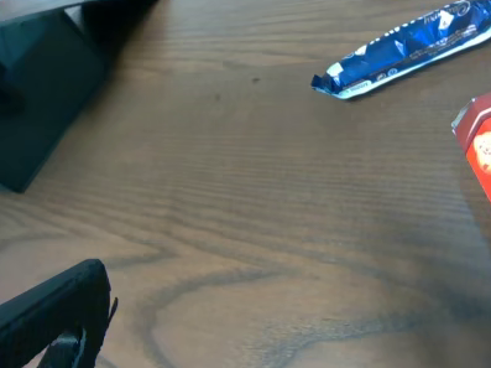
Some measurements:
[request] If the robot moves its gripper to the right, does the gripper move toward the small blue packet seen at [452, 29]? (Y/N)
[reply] Y
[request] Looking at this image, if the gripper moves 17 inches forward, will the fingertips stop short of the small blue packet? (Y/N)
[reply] N
